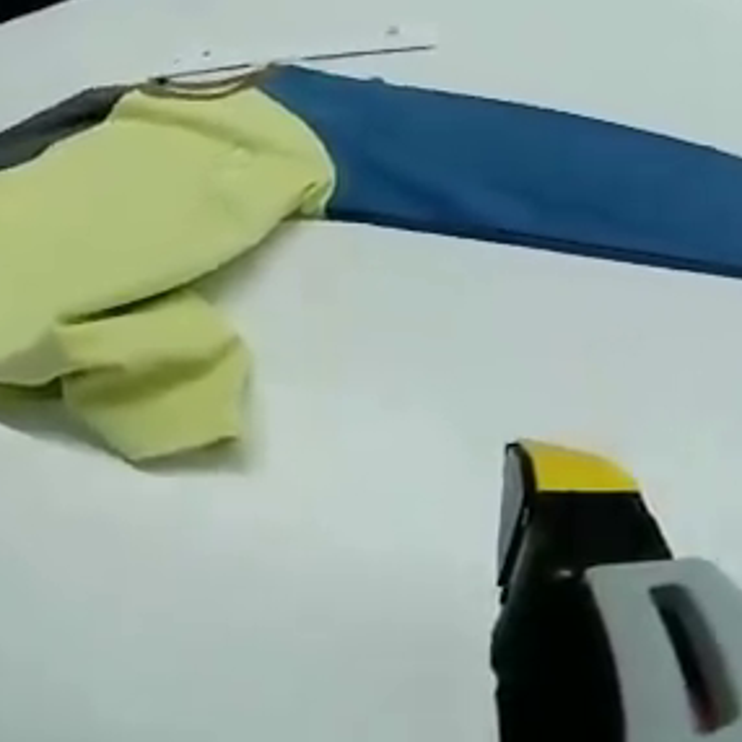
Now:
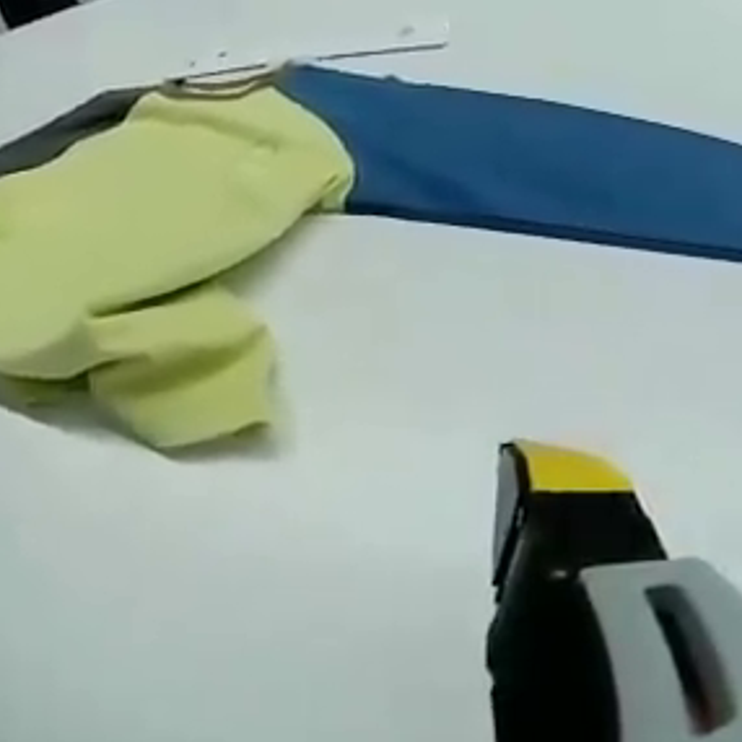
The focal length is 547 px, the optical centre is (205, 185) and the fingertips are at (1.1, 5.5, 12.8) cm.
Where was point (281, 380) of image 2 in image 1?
[255, 392]
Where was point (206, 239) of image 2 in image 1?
[182, 244]
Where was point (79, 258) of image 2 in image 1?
[55, 261]
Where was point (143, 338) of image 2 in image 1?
[115, 346]
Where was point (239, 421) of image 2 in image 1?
[209, 435]
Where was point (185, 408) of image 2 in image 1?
[156, 420]
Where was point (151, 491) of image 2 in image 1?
[126, 501]
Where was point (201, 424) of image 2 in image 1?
[171, 436]
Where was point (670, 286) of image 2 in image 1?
[660, 300]
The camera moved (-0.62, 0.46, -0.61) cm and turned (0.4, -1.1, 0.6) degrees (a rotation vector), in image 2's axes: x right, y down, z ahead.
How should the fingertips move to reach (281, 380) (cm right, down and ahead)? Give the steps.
Match in image 1: (255, 392)
Lens distortion: too large to triangulate
Depth by eye ~ 21.8 cm
Right of the camera ~ 3.2 cm
Down from the camera ~ 8.2 cm
From the fingertips = (right, down, depth) - fingertips = (3.2, 8.2, 21.8) - (1.1, 5.5, 12.8) = (2.1, 2.7, 9.0) cm
Between the fingers? no
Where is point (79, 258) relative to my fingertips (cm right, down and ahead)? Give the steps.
Match in image 1: (55, 261)
Lens distortion: too large to triangulate
Depth by eye ~ 33.9 cm
Right of the camera ~ -8.0 cm
Down from the camera ~ 4.6 cm
From the fingertips = (right, down, depth) - fingertips = (-8.0, 4.6, 33.9) - (1.1, 5.5, 12.8) = (-9.1, -0.9, 21.1) cm
Between the fingers? no
